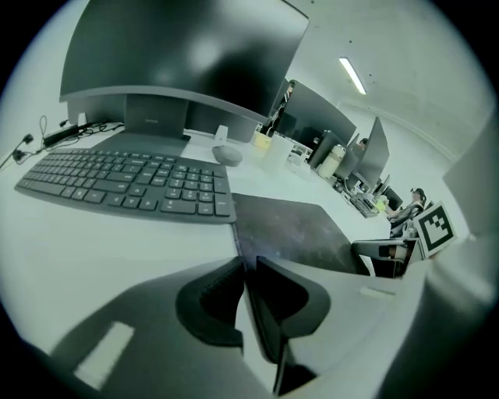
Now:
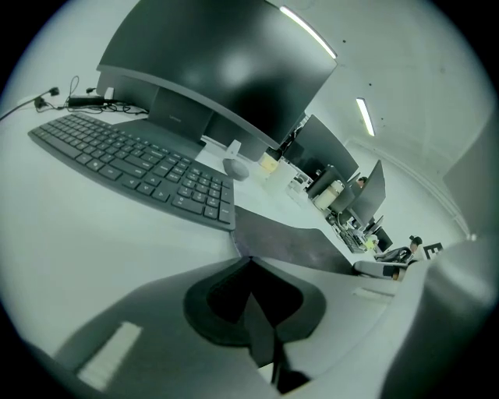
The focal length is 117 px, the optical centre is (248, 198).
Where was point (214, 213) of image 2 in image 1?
[210, 209]
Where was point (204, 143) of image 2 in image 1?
[188, 137]
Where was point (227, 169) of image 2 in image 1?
[218, 157]
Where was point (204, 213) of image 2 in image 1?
[198, 211]
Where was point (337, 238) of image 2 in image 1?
[348, 205]
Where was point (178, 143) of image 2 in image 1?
[161, 145]
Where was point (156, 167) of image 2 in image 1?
[139, 176]
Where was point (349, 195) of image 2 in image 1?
[352, 158]
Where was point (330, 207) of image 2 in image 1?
[335, 174]
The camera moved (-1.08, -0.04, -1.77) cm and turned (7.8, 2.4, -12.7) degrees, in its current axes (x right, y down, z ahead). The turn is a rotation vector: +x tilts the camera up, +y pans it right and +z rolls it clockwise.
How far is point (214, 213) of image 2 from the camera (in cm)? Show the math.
In image 1: (210, 209)
Lens distortion: small
Corrected for the turn = (210, 209) rotated by (-7.8, -2.4, 12.7) degrees = (200, 216)
Parallax in x = 200 - 214 = -14 px
Pixels from centre = 200 - 248 = -48 px
Depth = (focal length * move right - pixels from centre * move ahead) / parallax = (117 * (-1.08) - (-48) * (-1.77)) / (-14) = (-126.36 - 84.96) / (-14) = -211.32 / (-14) = 15.1 cm
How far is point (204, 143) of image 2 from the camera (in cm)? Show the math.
In image 1: (188, 137)
Lens distortion: too large to triangulate
Depth: about 33.8 cm
